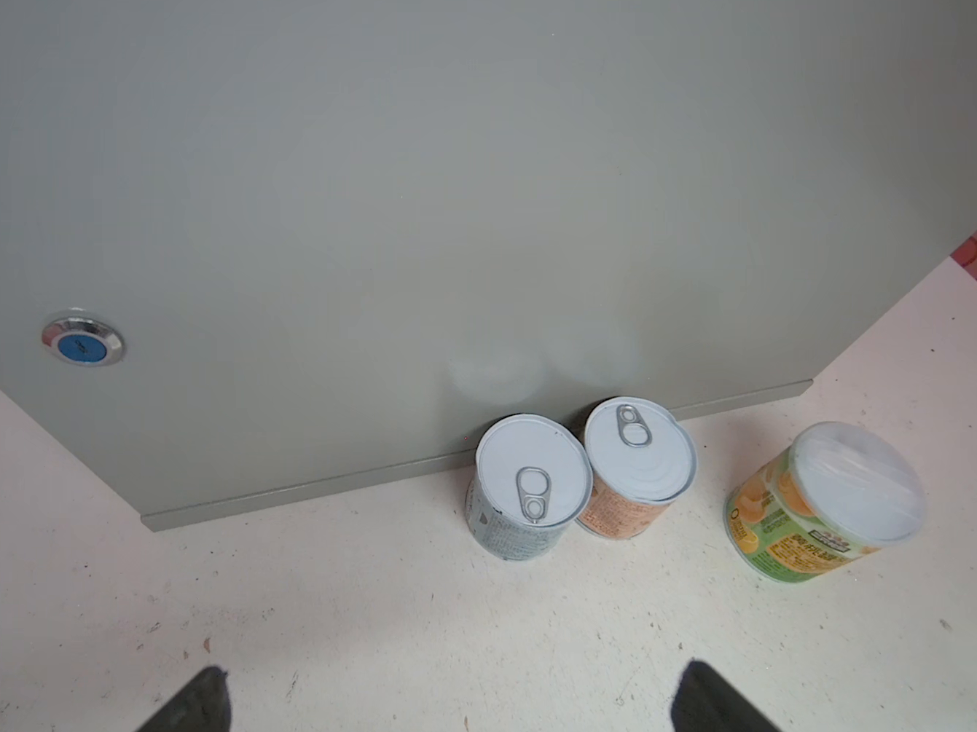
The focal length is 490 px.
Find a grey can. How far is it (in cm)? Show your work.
Position in the image: (533, 478)
Edges: (492, 553), (557, 423)
Apparent size = √((557 - 492)² + (553 - 423)²) = 145 px
True size ≈ 9.1 cm
Depth = focal length × true size / apparent size = 490 × 9.1 / 145 = 30.8 cm
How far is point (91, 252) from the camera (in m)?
0.17
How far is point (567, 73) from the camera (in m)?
0.16
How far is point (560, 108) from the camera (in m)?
0.17
